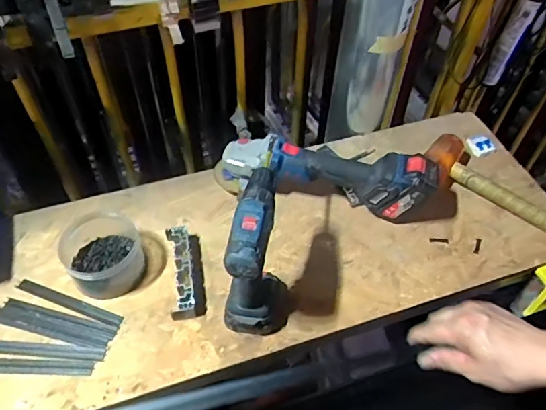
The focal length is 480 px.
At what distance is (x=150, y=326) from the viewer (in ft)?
2.33

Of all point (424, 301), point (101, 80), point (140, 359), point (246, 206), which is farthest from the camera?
point (101, 80)

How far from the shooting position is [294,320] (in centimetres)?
72.4

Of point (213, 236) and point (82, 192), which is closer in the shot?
point (213, 236)

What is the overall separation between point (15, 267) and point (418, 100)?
1967mm

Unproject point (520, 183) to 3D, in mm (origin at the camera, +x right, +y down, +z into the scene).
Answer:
(470, -41, 910)

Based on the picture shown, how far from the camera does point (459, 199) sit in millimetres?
889

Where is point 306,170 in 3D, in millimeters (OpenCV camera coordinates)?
(57, -58, 810)

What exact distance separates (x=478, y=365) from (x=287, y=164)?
433 mm

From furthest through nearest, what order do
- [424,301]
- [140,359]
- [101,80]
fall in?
[101,80] > [424,301] > [140,359]

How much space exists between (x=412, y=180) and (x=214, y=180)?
346 millimetres

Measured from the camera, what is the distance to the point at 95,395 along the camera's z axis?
2.140 feet

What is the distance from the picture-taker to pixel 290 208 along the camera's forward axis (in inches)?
34.26

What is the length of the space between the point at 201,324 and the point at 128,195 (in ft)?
0.95

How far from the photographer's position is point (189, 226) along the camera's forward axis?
829mm

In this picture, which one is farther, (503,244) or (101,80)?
(101,80)

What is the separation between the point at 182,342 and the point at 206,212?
9.50 inches

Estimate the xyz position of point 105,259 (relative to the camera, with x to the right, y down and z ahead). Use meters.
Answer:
(-0.271, 0.087, 0.773)

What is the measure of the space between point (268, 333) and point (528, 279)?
47.5 centimetres

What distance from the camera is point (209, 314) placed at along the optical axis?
726mm

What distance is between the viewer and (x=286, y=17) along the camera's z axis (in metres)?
1.68

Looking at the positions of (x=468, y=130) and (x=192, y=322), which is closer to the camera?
(x=192, y=322)

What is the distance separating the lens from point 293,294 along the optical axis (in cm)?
74.4
